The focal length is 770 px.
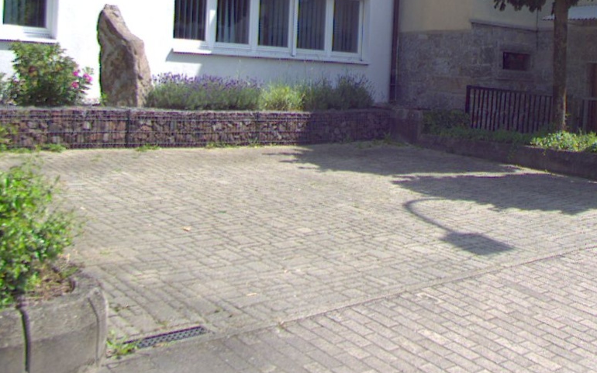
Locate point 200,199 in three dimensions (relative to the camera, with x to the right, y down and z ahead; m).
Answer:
(-0.89, 0.10, 7.13)

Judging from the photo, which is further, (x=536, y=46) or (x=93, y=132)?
(x=536, y=46)

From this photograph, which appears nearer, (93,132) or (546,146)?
(93,132)

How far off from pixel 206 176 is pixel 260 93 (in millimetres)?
4378

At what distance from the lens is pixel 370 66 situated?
47.7 ft

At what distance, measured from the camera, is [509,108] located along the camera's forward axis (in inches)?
551

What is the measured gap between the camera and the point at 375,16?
14.5 metres

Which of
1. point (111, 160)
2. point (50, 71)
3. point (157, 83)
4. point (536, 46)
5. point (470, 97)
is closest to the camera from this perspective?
point (111, 160)

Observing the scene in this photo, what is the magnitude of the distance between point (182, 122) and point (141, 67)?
101 cm

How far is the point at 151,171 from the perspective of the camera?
8527 millimetres

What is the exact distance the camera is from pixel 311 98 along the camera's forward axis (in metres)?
12.4

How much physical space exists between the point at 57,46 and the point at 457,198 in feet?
20.2

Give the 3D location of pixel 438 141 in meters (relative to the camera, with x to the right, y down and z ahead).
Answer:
(2.20, -0.68, 12.01)

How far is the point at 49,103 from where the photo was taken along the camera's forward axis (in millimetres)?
9896

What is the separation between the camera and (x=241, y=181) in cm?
817

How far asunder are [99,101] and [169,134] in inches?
49.1

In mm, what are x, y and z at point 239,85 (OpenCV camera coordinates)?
(-870, -1420, 11241)

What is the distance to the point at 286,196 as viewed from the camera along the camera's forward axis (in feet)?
24.6

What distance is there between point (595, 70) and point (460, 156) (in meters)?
4.31

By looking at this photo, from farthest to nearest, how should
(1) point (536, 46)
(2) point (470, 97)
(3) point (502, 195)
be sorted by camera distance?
1. (1) point (536, 46)
2. (2) point (470, 97)
3. (3) point (502, 195)

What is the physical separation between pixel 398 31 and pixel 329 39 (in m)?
2.02

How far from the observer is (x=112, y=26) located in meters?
10.5
